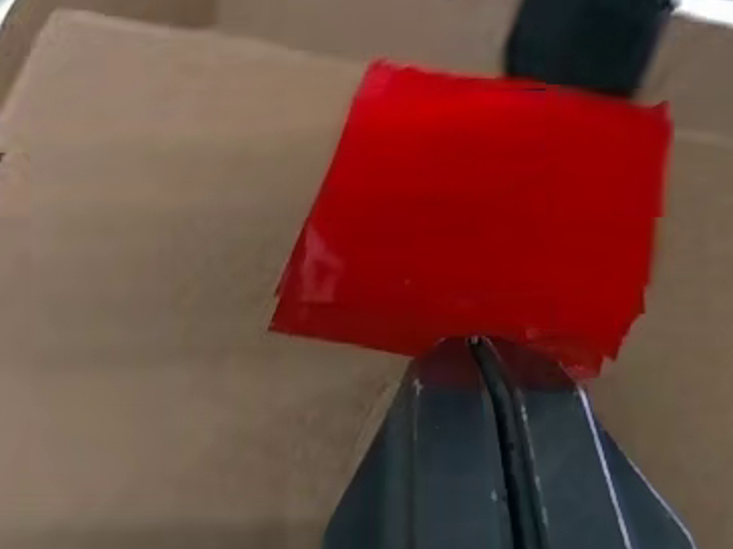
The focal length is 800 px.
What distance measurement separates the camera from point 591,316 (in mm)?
102

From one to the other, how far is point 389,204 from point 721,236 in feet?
0.15

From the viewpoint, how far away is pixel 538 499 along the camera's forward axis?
0.06 meters

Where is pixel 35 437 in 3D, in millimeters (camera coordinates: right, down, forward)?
(-42, 21, 103)

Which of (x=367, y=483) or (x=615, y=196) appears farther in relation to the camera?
(x=615, y=196)

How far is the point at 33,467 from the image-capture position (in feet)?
0.33

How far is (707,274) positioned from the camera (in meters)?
0.10

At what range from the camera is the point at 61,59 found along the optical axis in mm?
131

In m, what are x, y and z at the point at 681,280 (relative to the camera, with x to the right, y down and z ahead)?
(0.042, 0.001, 0.105)

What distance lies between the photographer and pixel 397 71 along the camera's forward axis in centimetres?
11.9

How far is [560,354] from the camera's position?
3.95 inches

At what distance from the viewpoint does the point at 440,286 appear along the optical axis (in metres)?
0.10

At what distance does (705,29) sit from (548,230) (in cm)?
10.2

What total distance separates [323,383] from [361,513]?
0.125ft

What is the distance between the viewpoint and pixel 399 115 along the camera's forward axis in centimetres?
11.5

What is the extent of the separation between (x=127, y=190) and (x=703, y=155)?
8.3 centimetres

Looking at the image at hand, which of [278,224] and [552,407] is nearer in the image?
[552,407]

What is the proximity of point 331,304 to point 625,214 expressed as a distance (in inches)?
1.66

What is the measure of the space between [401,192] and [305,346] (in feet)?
0.08

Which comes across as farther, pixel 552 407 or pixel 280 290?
pixel 280 290

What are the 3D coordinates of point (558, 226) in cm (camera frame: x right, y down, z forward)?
(2.6, -0.7, 10.7)
